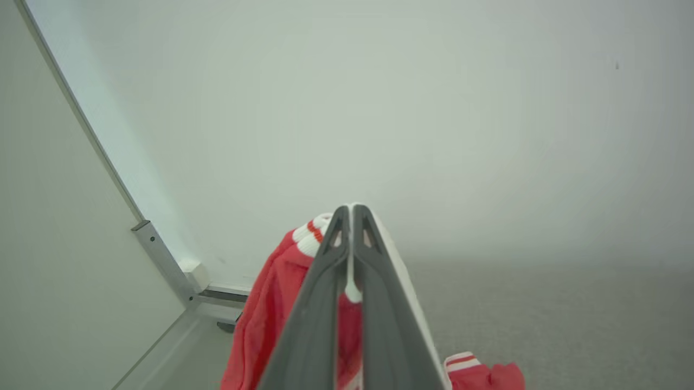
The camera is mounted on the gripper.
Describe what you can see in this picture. Your dark gripper fingers are in front of a bunched-up red and white piece of fabric, with a pale wall behind it and a metal bracket and rail on the left.
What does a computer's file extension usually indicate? The file's type or format
If I'm looking through this camera, how far away is pixel <136, 225>, in inches? 25.7 inches
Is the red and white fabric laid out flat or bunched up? The red and white fabric is bunched up.
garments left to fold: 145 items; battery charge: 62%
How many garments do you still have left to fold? There are 145 garments left to fold.
Which is nearer in depth, the point near <162, 260> or pixel <605, 88>? Pixel <605, 88>
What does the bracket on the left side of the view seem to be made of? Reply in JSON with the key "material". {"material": "metal"}
